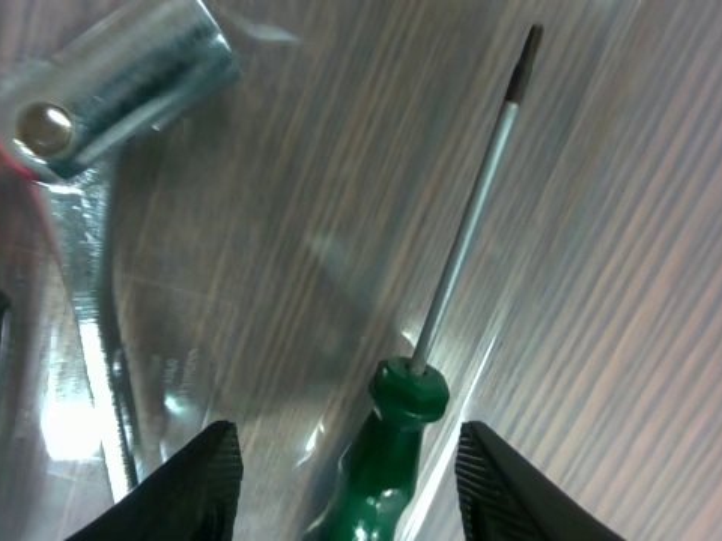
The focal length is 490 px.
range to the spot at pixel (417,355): 11 cm.
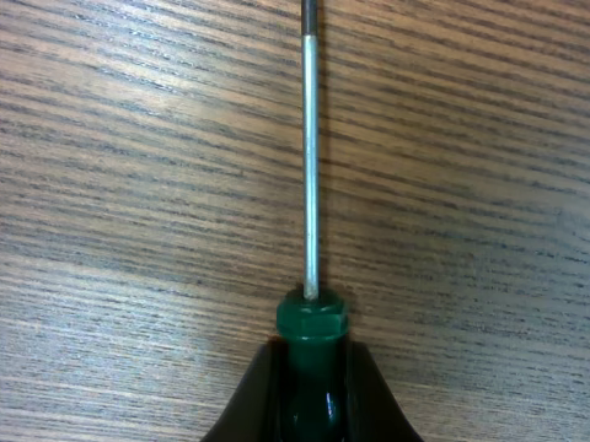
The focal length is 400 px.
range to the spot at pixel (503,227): 9 cm.
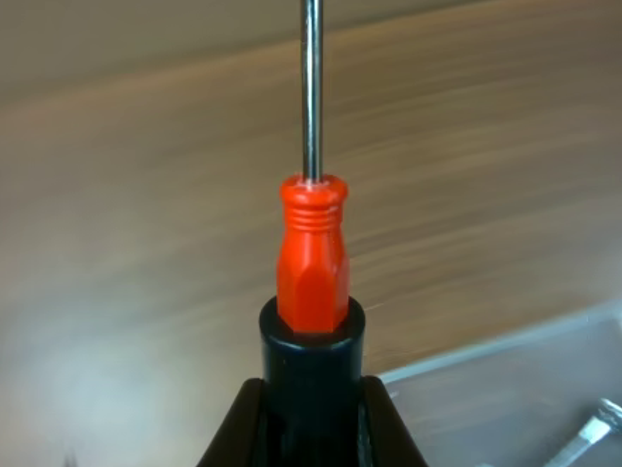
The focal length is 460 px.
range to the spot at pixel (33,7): 37 cm.
